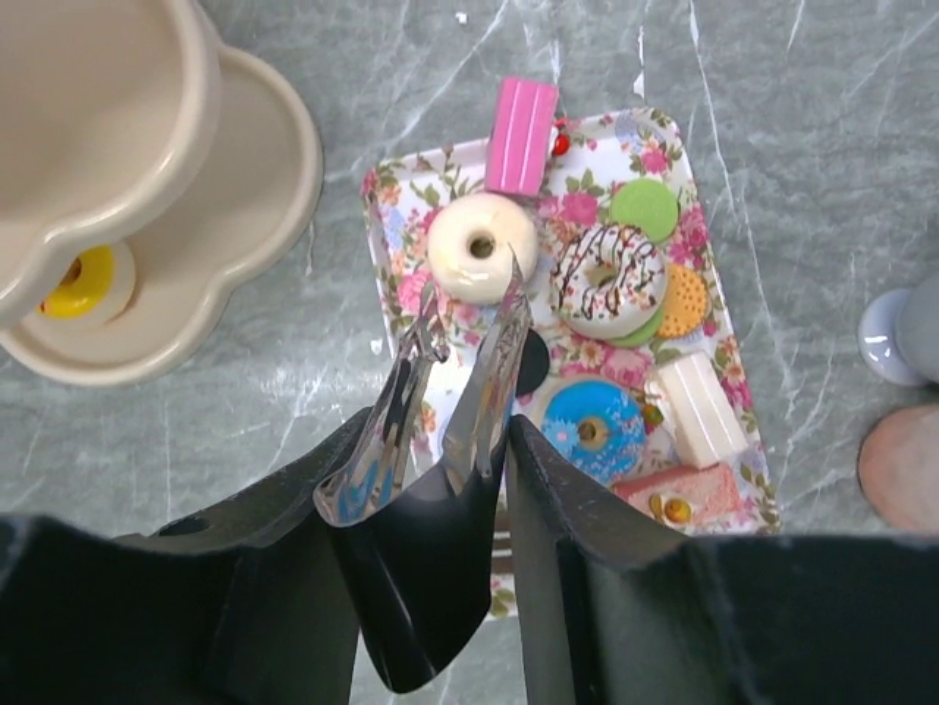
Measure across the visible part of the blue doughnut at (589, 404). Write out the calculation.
Real span ≈ 6.2 cm
Opposite edges: (561, 390), (636, 465)
Span in the image = √((636 − 561)² + (465 − 390)²) = 106 px
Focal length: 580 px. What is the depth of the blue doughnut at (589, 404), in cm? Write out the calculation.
Distance from the camera = focal length × real span ÷ span in the image = 580 × 6.2 ÷ 106 = 33.9 cm
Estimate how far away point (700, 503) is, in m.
0.331
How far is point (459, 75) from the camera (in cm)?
39.4
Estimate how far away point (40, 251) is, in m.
0.245
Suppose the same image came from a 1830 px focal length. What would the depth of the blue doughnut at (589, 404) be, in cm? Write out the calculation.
Distance from the camera = focal length × real span ÷ span in the image = 1830 × 6.2 ÷ 106 = 107.0 cm
